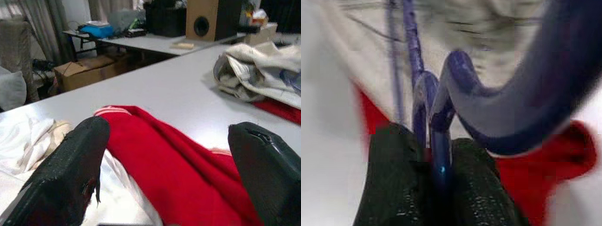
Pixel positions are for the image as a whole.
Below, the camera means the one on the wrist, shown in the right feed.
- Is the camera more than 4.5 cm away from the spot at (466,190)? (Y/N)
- Y.
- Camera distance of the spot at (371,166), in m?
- 0.074 m, roughly.
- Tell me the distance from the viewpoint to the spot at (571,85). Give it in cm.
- Around 5.5 cm.
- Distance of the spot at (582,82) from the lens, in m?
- About 0.055 m.
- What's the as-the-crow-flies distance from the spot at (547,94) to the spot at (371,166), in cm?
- Roughly 3.9 cm.
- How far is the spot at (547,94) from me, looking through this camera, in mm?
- 57 mm from the camera.
